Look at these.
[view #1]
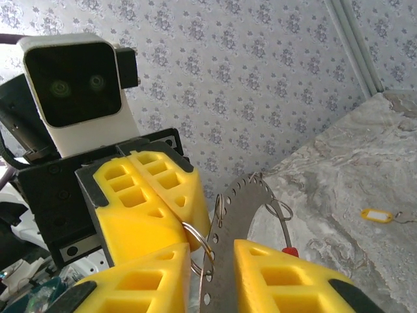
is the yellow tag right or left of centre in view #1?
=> Right
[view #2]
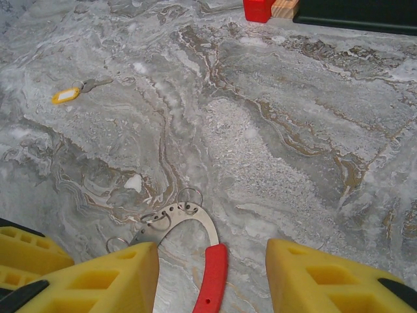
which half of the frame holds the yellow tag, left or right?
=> Left
